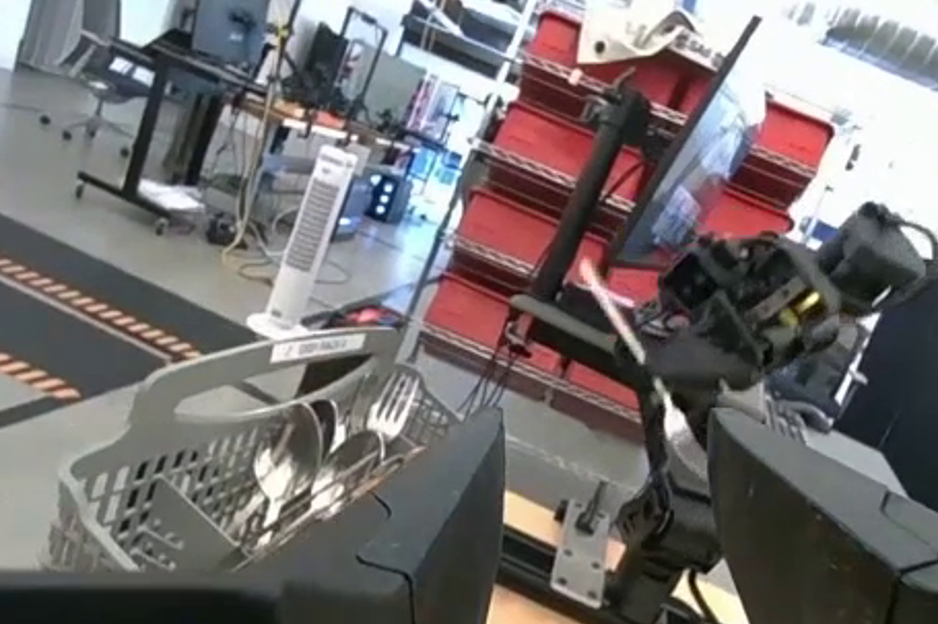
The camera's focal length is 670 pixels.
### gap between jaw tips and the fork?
0.442 m

